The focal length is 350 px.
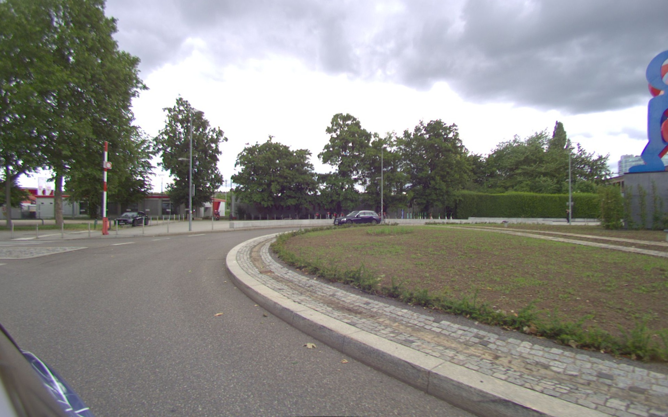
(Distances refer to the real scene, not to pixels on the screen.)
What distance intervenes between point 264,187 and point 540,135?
44.6 m

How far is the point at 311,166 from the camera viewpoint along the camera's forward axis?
4974 cm

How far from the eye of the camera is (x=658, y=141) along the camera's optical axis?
47.6 ft

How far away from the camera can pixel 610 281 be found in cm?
538

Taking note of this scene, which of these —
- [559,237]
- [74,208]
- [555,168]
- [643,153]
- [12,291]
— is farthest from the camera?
[555,168]

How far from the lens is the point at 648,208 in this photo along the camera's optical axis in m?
14.0

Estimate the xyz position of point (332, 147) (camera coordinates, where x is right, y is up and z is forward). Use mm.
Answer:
(491, 8533, 50725)

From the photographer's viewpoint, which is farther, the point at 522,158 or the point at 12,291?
the point at 522,158

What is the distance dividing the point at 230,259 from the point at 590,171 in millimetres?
65706

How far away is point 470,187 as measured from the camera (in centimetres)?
5763

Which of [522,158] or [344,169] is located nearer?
[344,169]

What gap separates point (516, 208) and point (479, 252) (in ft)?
156

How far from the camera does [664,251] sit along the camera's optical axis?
807cm

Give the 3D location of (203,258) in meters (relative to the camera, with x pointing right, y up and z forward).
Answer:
(-4.23, -1.67, 11.67)

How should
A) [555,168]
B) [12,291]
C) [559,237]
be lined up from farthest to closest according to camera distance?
1. [555,168]
2. [559,237]
3. [12,291]

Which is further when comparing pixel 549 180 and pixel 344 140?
pixel 549 180

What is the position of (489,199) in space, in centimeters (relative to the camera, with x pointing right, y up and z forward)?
(2304, 103, 4978)

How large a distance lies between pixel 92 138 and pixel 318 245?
22.5 m

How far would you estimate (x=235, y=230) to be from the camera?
90.3 ft

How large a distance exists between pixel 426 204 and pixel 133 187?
132 feet

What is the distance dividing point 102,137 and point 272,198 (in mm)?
22654

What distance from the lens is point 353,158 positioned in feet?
161

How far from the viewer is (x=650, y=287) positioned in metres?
4.89
